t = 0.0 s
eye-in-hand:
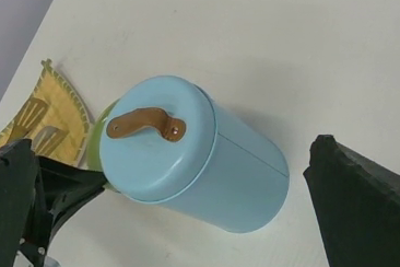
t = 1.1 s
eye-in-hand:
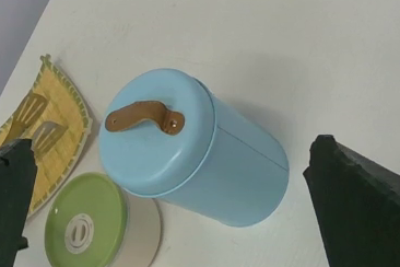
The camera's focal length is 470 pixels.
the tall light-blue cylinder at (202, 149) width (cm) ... 9
